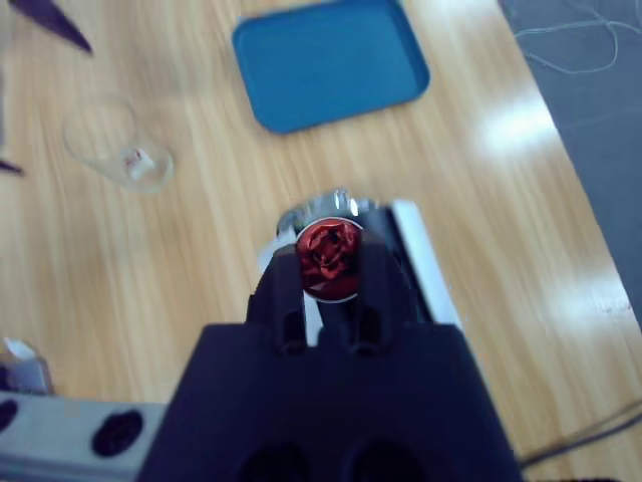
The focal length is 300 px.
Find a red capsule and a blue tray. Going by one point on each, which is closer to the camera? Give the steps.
Red capsule: pixel (330, 252), depth ≈ 11.4 cm
Blue tray: pixel (331, 60), depth ≈ 40.4 cm
Compare the depths: 11.4 < 40.4
Closer to the camera: red capsule
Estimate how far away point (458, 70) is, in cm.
41.6
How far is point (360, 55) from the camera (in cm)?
40.9
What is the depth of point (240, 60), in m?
0.390
